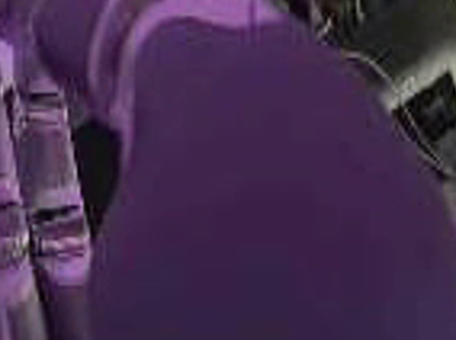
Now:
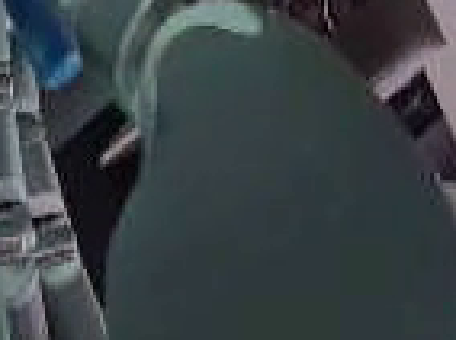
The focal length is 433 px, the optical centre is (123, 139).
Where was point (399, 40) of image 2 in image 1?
[427, 39]
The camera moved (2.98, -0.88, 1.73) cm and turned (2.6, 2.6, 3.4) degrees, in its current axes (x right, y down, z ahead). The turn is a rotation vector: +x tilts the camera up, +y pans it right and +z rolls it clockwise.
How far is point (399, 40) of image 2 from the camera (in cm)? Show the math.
Same point in image 1: (427, 39)
Lens distortion: too large to triangulate
Depth by eye ≈ 134.3 cm
